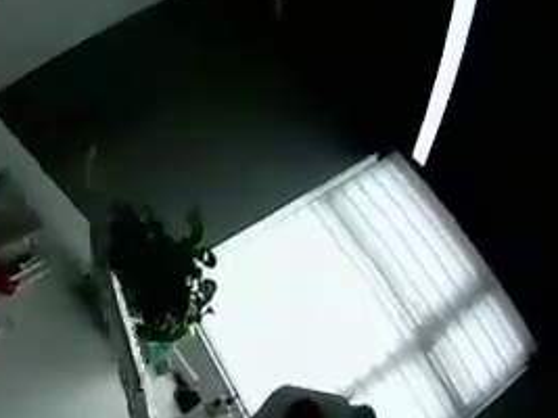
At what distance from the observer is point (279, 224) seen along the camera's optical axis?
2.885m

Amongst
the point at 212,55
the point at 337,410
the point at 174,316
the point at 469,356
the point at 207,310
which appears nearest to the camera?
the point at 337,410

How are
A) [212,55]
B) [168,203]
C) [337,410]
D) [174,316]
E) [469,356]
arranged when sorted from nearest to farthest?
[337,410], [174,316], [469,356], [168,203], [212,55]

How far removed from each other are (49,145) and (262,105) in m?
1.602

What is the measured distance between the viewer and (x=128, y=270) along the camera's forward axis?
104.9 cm

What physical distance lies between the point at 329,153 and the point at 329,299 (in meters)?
0.984

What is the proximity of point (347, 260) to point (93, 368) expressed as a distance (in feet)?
7.100

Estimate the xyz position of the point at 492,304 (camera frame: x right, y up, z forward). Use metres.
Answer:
(1.413, -0.545, 2.571)

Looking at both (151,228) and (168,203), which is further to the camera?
(168,203)

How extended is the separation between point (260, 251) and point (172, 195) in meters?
0.675

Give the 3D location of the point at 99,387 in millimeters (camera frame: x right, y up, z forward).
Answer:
(-325, -336, 725)

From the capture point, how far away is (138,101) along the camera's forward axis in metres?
3.098

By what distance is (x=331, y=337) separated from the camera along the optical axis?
254.8 centimetres

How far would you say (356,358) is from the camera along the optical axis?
2.483 metres

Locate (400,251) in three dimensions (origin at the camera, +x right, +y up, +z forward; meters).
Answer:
(0.796, -0.254, 2.785)

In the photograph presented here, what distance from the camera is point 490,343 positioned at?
246.7 centimetres

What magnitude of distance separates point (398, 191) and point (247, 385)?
161.3cm

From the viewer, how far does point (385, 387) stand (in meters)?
2.396

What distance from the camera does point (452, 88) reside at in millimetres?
2095

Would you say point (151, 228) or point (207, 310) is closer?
point (151, 228)

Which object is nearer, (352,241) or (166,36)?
(352,241)

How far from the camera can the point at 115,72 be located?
3.197 meters

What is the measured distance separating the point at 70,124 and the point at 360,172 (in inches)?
84.16
